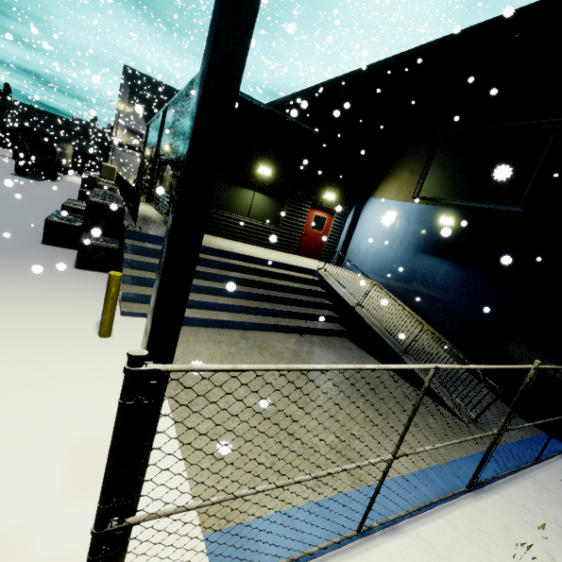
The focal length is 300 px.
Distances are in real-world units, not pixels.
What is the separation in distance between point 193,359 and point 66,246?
6.77 m

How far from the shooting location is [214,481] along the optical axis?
332cm

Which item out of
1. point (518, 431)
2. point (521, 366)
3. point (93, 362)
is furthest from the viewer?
point (518, 431)

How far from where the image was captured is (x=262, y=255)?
35.2ft

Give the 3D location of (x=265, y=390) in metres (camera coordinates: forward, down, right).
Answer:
(5.36, 1.96, -0.27)

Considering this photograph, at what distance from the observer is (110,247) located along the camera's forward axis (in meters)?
8.13

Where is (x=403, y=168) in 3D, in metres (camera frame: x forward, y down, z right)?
(13.08, -4.76, 5.21)

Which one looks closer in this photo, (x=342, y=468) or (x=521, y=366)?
(x=342, y=468)

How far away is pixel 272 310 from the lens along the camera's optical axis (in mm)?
8528

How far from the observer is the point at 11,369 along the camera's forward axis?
3777 millimetres

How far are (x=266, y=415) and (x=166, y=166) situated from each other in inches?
544

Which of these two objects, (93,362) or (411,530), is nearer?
(411,530)

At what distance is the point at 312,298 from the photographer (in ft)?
33.5

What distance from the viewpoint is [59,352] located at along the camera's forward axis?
4.39m

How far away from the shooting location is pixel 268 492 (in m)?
3.40

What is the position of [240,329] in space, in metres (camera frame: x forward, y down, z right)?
(7.62, 1.23, -1.03)

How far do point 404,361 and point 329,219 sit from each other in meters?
8.28

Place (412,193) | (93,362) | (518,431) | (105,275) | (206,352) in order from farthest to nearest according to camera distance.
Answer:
(412,193), (105,275), (518,431), (206,352), (93,362)

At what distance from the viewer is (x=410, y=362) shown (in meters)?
7.87

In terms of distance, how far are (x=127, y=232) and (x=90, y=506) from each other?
6.73 m

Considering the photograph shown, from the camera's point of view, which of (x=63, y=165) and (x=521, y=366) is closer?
(x=521, y=366)

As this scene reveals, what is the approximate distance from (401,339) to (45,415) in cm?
771

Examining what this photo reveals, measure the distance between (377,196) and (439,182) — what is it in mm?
2822
